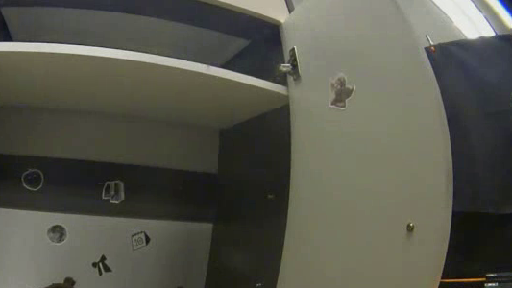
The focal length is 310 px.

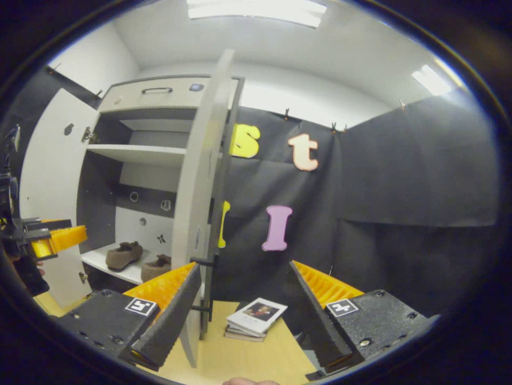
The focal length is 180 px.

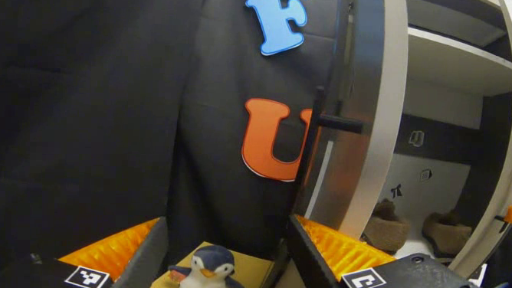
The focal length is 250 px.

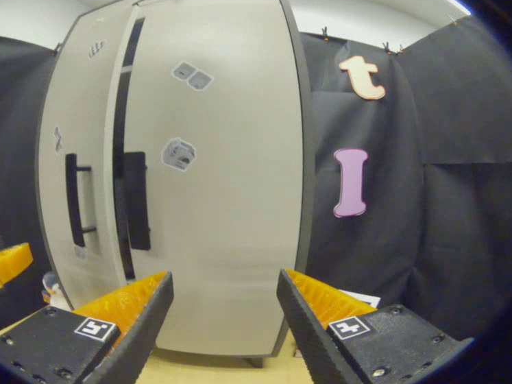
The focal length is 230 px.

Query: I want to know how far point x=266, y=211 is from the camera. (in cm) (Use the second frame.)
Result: Depth: 93.4 cm.
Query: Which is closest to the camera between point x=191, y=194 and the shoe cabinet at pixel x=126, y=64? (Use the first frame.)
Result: the shoe cabinet at pixel x=126, y=64
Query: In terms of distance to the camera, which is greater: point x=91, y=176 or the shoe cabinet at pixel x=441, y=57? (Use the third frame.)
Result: Point x=91, y=176 is the farther one.
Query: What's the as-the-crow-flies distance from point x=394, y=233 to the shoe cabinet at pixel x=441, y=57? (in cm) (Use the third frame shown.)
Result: About 40.2 cm apart.
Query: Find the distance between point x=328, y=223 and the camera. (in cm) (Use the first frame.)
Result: Around 37.7 cm.
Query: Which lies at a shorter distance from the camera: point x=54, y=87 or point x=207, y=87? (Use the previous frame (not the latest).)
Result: Point x=54, y=87, by the look of it.
